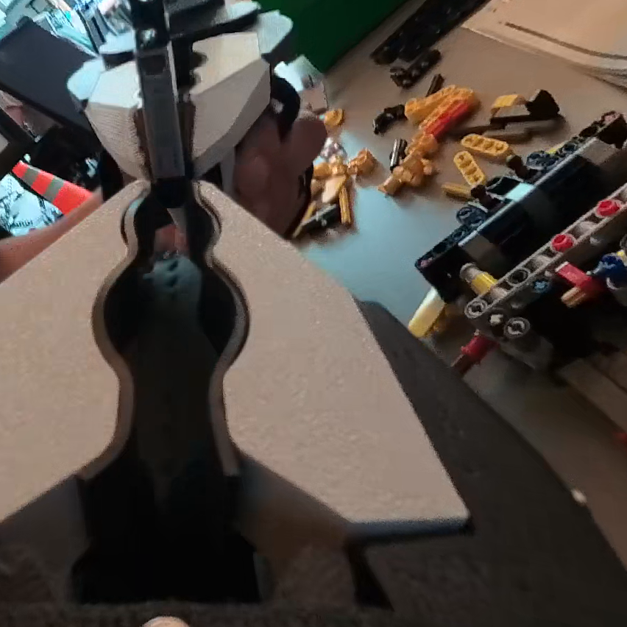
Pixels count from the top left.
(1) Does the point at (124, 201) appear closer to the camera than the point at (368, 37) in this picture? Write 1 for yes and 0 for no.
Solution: 1
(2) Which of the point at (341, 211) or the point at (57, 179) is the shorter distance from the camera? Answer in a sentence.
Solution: Of the point at (341, 211) and the point at (57, 179), the one in front from the camera's view is the point at (341, 211).
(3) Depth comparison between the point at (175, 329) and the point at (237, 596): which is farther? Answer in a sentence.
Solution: Between the point at (237, 596) and the point at (175, 329), the one that lies farther from the camera is the point at (175, 329).
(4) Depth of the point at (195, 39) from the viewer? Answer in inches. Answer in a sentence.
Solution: Along the camera's viewing axis, the point at (195, 39) is 8.9 inches out.
